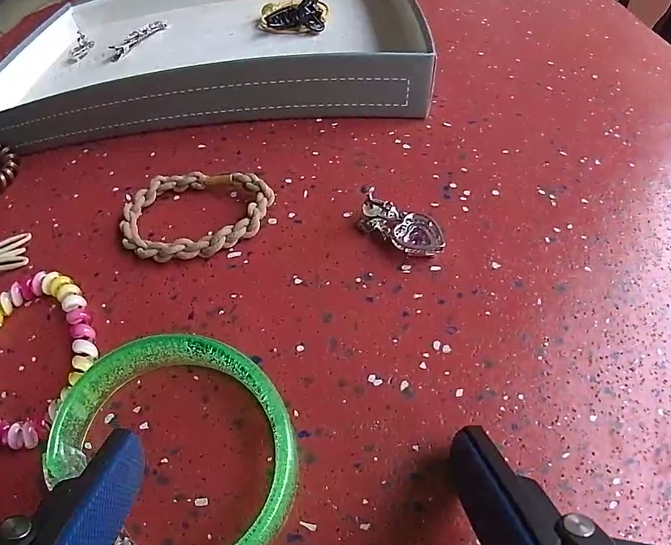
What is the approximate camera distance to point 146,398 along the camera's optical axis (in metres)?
0.129

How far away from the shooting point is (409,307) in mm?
148

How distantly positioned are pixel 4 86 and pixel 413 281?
1.046ft

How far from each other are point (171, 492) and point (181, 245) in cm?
8.7

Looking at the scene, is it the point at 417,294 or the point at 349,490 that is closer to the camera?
the point at 349,490

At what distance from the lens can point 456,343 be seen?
140 millimetres

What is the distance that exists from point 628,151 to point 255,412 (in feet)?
0.754

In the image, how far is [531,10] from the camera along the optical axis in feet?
1.080

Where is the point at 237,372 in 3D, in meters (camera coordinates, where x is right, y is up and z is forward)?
(-0.028, -0.028, 0.124)

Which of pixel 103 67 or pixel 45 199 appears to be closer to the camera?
pixel 45 199

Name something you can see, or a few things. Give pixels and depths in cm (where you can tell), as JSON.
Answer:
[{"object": "braided bracelet", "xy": [198, 248]}, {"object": "green bangle", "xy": [234, 358]}, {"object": "silver heart pendant", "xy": [406, 234], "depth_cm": 16.0}, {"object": "pink-yellow bead bracelet", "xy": [73, 314]}]

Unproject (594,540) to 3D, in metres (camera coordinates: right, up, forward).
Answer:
(0.050, -0.047, 0.062)

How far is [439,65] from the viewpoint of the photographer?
0.249 metres

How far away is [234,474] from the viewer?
11.6cm

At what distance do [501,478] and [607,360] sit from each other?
7.7 centimetres

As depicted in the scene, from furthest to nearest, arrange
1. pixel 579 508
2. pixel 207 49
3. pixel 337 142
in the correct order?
pixel 207 49 → pixel 337 142 → pixel 579 508

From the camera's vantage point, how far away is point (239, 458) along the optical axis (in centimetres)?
11.9

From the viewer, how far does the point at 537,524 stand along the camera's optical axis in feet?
0.228
